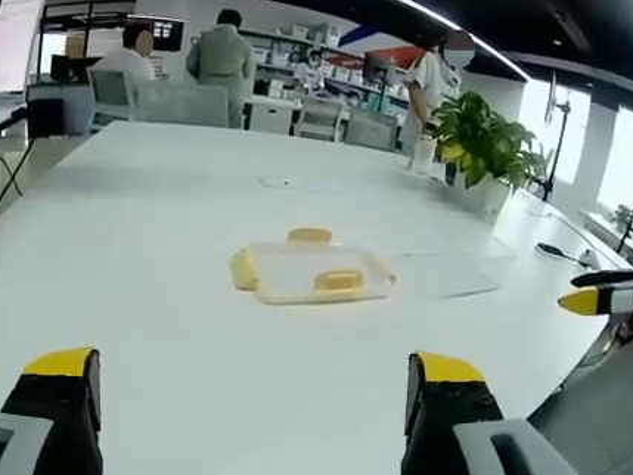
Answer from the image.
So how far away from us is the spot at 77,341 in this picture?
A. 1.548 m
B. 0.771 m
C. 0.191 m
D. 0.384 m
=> C. 0.191 m
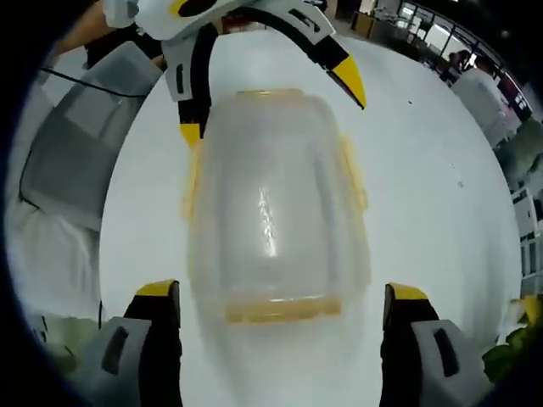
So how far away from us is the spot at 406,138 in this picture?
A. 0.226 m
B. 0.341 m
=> A. 0.226 m
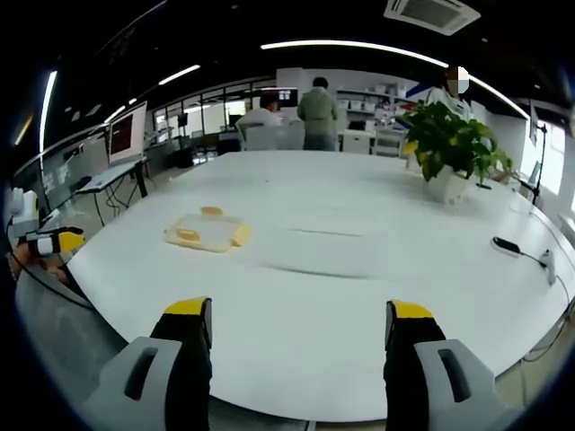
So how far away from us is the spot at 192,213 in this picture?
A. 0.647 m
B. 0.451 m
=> B. 0.451 m
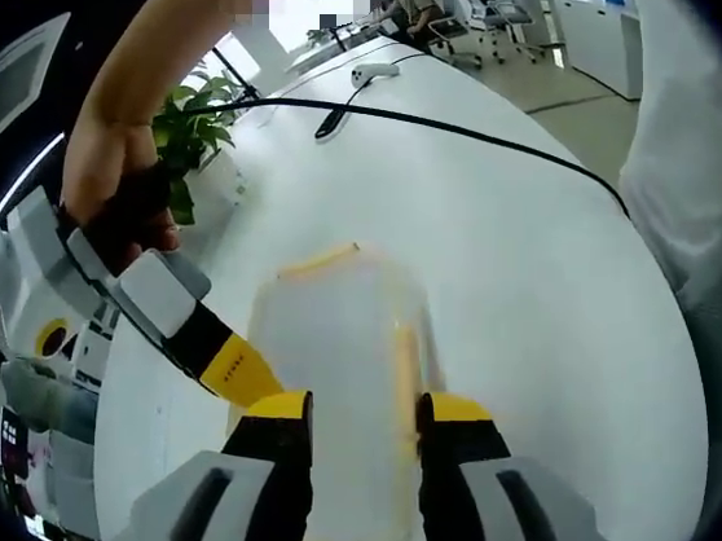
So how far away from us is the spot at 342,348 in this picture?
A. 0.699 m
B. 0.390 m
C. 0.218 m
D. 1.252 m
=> C. 0.218 m
